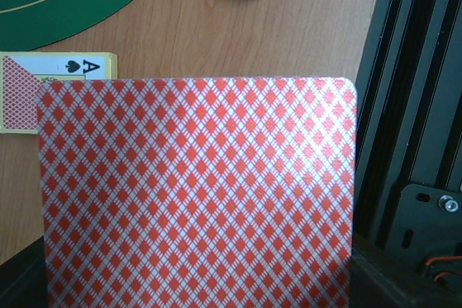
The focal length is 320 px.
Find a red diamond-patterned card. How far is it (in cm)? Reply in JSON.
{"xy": [197, 195], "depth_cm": 6.4}
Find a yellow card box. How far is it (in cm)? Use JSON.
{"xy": [24, 70], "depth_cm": 25.1}
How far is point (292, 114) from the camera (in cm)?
6.3
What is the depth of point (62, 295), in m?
0.065
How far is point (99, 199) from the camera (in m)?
0.063
